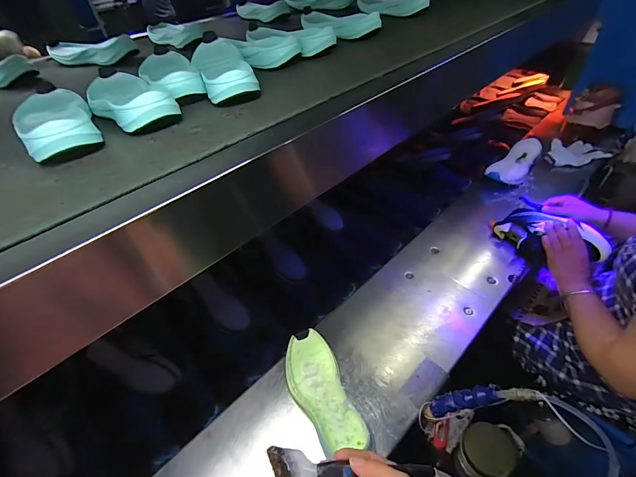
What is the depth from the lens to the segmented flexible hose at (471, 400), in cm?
45.4
